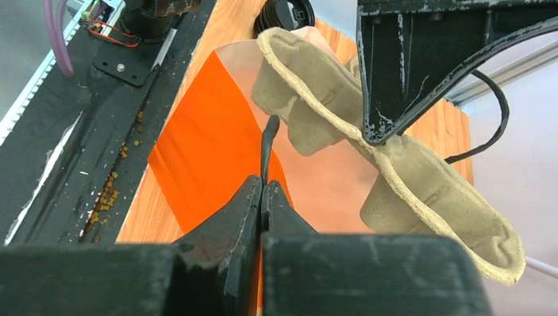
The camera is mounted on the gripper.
1. Can you tell if the point at [63, 159] is closer to the camera than the point at [429, 81]? True or false?
False.
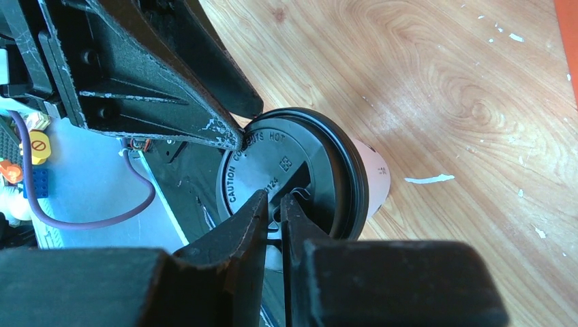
2. Can you tell if the point at [485, 75] is closer to the camera than the point at [80, 251]? True or false?
False.
